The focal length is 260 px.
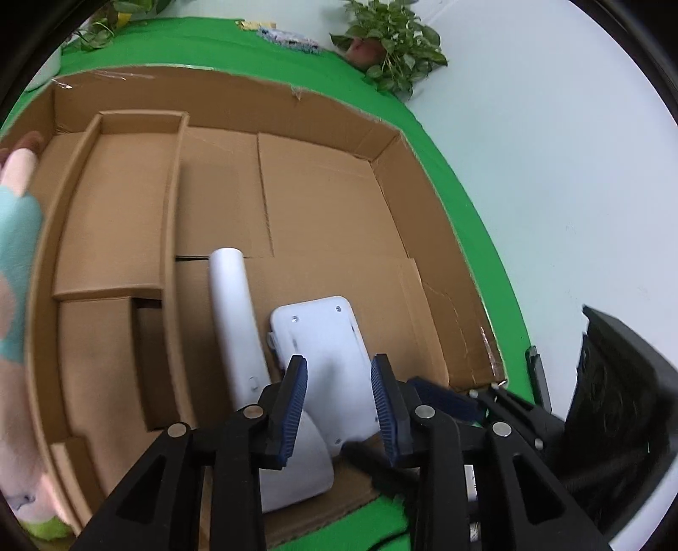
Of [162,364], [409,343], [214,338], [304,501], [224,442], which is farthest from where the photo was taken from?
[409,343]

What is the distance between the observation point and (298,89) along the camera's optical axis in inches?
8.65

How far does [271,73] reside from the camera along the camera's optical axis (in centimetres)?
36.5

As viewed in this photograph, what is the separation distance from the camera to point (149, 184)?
0.125 metres

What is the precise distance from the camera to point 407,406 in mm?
83

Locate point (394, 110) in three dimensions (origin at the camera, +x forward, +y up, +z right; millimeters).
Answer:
(611, 529, 163)

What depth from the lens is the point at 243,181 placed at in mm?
226

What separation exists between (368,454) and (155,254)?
15.1 centimetres

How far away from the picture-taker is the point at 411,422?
0.244 feet

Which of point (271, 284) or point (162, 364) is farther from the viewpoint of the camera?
point (271, 284)

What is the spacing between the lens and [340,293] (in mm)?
235

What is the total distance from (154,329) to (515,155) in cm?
76.1

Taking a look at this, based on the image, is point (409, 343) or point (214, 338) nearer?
point (214, 338)

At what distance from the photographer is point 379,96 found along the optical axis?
61.3 cm

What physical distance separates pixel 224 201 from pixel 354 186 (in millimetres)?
165

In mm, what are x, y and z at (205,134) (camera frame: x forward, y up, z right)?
(220, 174, -147)

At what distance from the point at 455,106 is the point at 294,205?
0.710 m

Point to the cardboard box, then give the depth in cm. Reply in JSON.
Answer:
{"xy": [322, 106], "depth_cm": 24.6}
